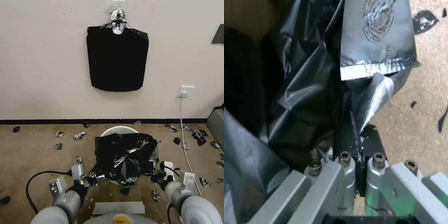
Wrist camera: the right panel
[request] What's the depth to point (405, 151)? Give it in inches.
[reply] 12.8in
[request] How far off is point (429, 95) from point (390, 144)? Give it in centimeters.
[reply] 12.4cm
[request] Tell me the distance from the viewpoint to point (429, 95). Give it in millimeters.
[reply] 335mm
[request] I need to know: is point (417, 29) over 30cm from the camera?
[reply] yes
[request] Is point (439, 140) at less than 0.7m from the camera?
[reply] yes
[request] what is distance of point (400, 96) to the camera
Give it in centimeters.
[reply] 35.8cm
